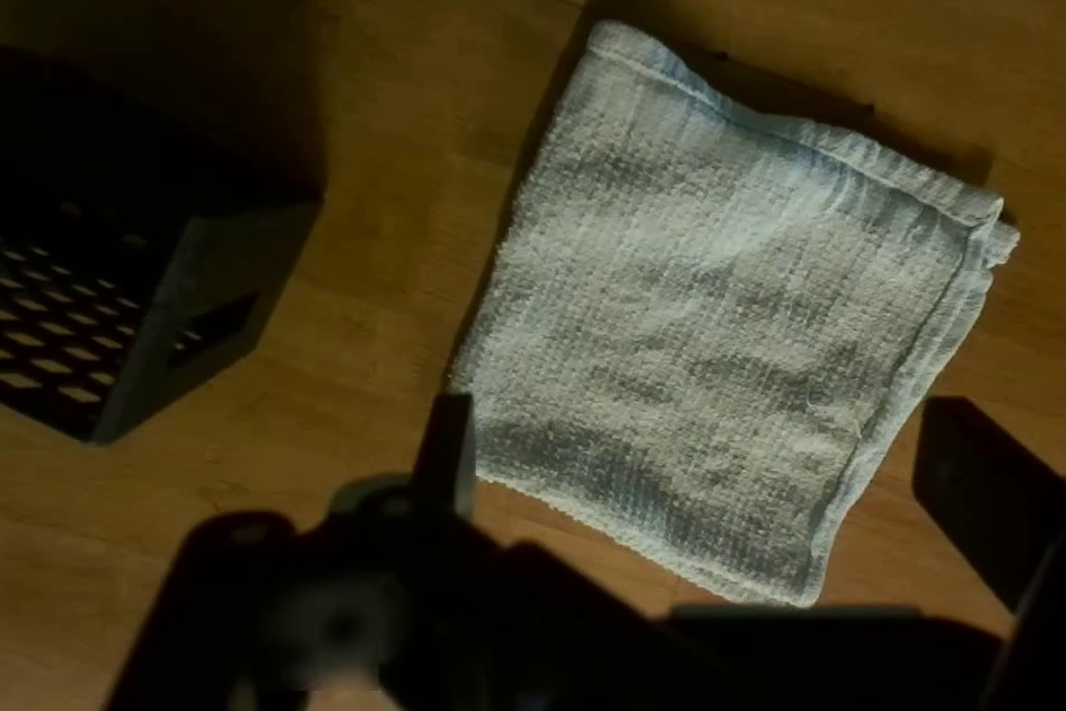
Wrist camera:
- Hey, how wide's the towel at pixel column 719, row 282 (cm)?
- My estimate is 19.6 cm.
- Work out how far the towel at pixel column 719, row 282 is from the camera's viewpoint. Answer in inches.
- It's roughly 14.1 in from the lens.
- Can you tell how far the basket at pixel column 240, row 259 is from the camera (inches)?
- 11.6 in, roughly.
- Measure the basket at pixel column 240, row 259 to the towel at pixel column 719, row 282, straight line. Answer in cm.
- Around 19.5 cm.
